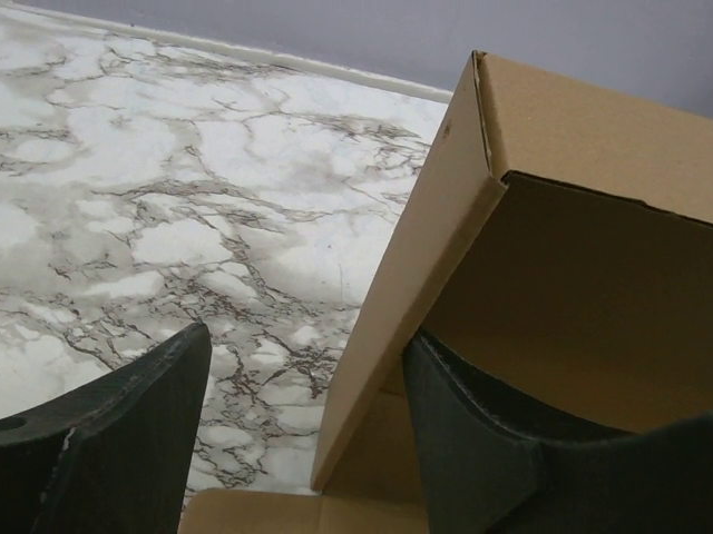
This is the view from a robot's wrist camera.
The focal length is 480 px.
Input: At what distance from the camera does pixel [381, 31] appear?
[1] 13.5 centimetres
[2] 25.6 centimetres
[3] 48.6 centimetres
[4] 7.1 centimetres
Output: 3
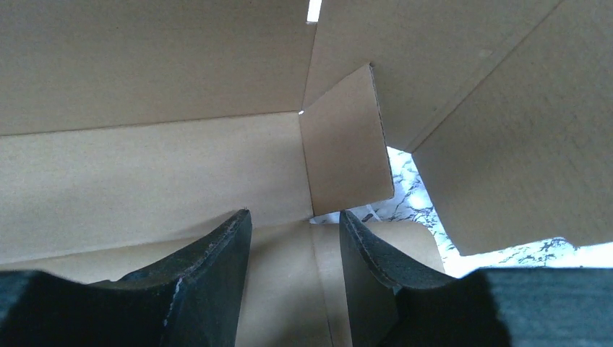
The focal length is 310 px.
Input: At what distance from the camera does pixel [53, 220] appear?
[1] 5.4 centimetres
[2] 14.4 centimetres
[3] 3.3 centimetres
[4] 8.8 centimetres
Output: 2
